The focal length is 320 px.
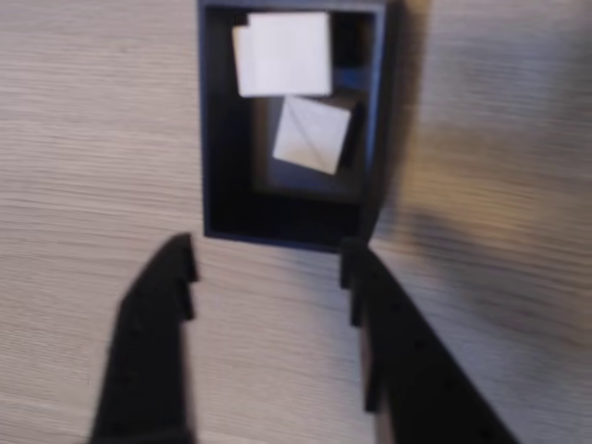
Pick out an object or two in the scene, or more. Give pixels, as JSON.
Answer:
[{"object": "box", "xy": [216, 138]}]

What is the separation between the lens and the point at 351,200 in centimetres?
19.2

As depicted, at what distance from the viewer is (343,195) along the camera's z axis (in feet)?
0.634

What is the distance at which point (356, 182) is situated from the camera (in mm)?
190
